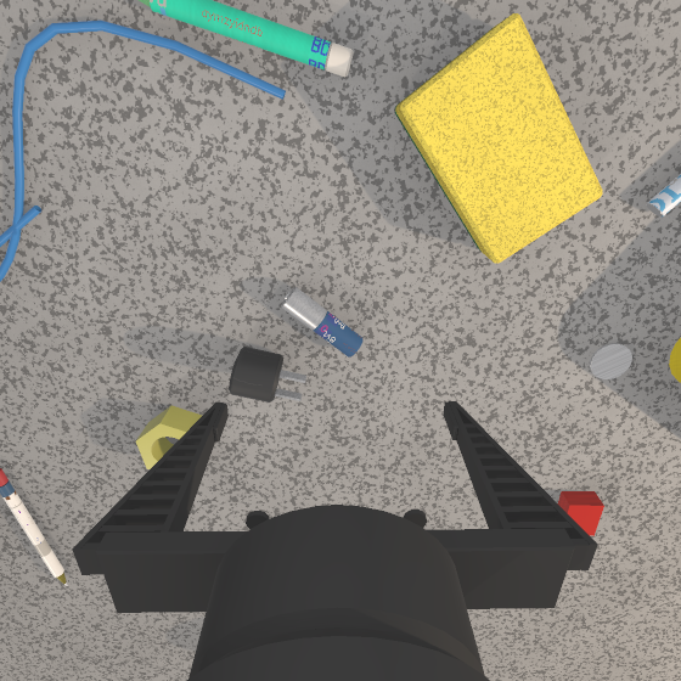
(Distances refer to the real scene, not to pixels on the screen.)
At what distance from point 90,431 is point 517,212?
293 millimetres

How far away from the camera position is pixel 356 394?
28.6cm

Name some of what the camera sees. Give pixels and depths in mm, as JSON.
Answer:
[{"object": "sponge", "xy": [500, 142], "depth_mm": 195}, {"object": "nut", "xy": [164, 426], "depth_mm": 273}, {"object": "charger", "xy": [262, 376], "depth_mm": 244}, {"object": "block", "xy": [583, 508], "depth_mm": 308}, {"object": "battery", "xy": [321, 321], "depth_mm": 249}, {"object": "coin", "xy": [611, 361], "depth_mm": 272}]

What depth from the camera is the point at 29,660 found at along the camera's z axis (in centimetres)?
41.2

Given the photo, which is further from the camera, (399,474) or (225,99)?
(399,474)

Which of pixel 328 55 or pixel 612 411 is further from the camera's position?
pixel 612 411

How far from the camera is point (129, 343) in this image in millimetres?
272

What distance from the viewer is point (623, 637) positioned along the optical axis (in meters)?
0.389

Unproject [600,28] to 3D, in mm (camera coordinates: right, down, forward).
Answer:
(118, -141, 202)

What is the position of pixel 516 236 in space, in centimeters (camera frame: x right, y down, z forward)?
(8.4, -5.0, 21.3)

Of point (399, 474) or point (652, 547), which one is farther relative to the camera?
point (652, 547)

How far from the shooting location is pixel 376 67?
0.686 ft

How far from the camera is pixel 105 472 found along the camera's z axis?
1.034ft

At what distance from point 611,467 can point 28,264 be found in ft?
1.283

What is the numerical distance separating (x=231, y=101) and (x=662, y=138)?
0.213 meters

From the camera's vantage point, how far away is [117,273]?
25.3 centimetres

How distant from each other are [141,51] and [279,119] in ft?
0.225

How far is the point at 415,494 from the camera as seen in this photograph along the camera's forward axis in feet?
1.053
